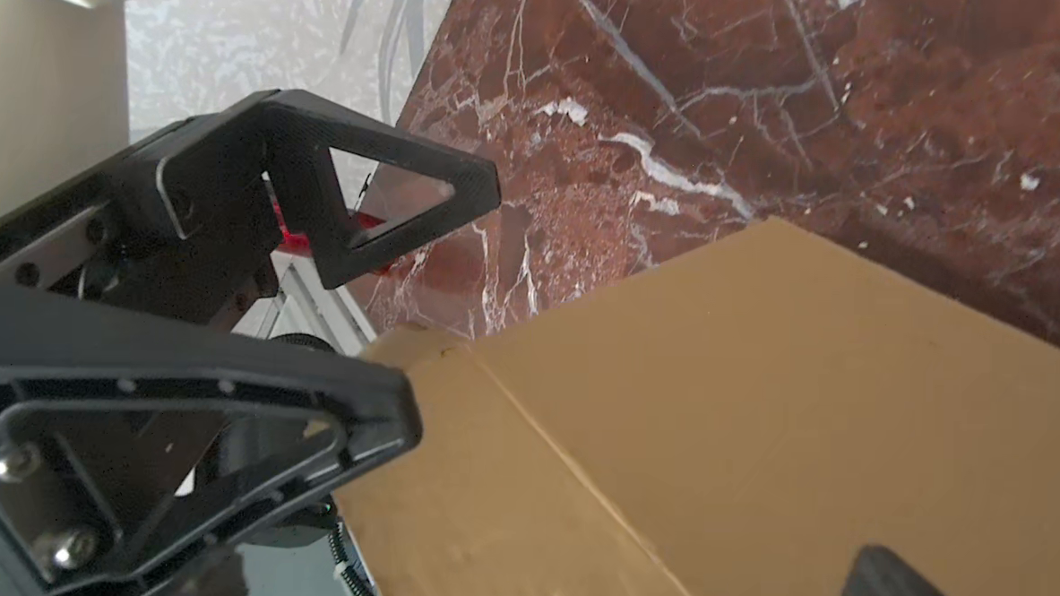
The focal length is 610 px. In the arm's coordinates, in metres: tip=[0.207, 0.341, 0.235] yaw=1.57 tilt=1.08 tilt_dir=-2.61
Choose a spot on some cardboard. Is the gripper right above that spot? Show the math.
Cardboard: pixel (766, 410)
Spot straight below the gripper: (692, 551)
Error right in the image ~ 0.002 m
Error up in the image ~ 0.030 m
Image right, in the arm's axes = (cos(yaw), sin(yaw)) = (cos(1.57), sin(1.57)) = (0.001, 1.000)
Image up, in the arm's axes = (-sin(yaw), cos(yaw)) = (-1.000, 0.001)
Move = error right * image right + error up * image up = 0.002 * (0.001, 1.000) + 0.030 * (-1.000, 0.001) = (-0.030, 0.002) m
Target = tip + move = (0.207, 0.341) + (-0.030, 0.002) = (0.177, 0.343) m
Distance to move = sqrt((-0.030)**2 + 0.002**2) = 0.030 m
Lined up (within 0.02 m)? 0.030 >= 0.02, so no
